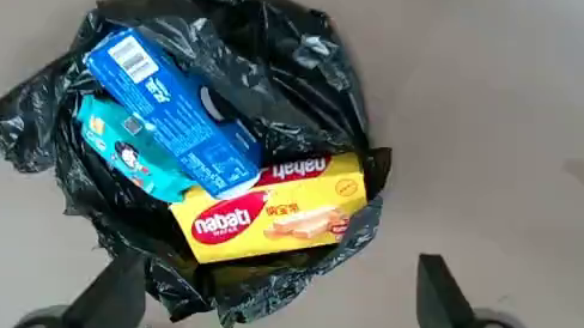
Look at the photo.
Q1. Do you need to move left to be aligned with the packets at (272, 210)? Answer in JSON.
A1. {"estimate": true}

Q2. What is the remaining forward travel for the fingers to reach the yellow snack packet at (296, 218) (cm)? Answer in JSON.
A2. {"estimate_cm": 32.2}

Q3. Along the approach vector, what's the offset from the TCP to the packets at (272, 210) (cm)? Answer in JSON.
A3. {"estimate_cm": 31.9}

